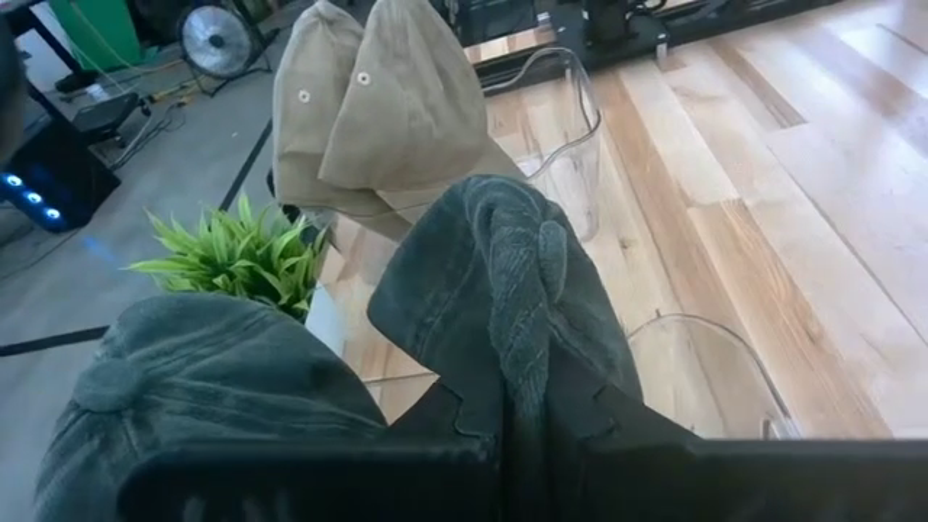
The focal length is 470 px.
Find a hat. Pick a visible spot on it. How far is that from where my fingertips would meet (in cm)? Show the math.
Where the fingertips would meet: pixel (510, 347), depth ≈ 11.0 cm
Hat: pixel (374, 150), depth ≈ 32.9 cm
Forward = object depth - fingertip depth = 32.9 - 11.0 = 21.9 cm
Right of the fingertips ≈ -7.5 cm
Down from the fingertips ≈ -10.0 cm
Straight-line distance = √(forward² + right² + down²) = √(21.9² + (-7.5)² + (-10.0)²) = 25.2 cm
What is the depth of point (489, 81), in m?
0.65
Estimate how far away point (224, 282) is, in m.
0.29
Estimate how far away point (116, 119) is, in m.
3.39
